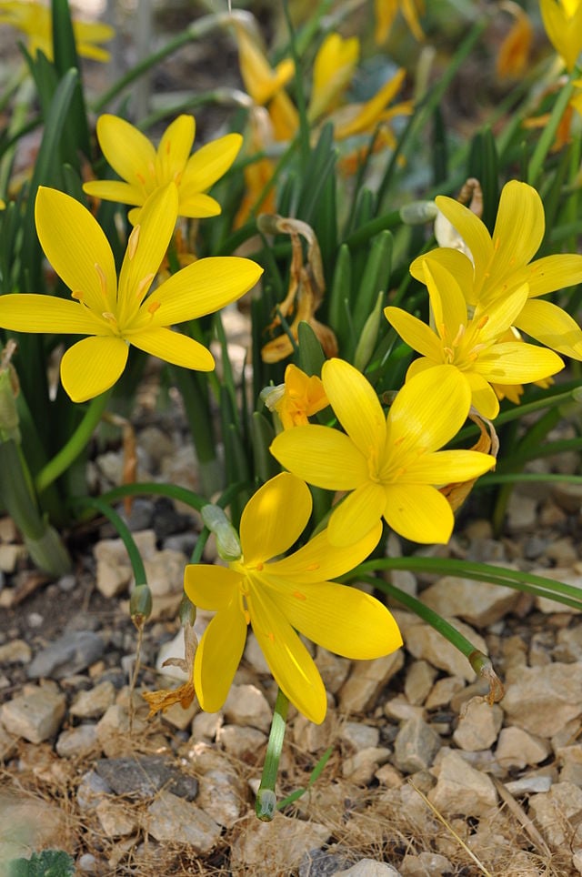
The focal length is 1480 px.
Prompt: To grasp the yellow flower in shade at pixel x=285, y=602, what opening width is needed?
Response: 5.1 centimeters.

Prompt: what length is the yellow petal at pixel x=145, y=252
Response: 3.5 centimeters.

Prompt: What depth does the camera see the yellow petal at pixel x=145, y=252 at?
Response: 33.1 centimeters.

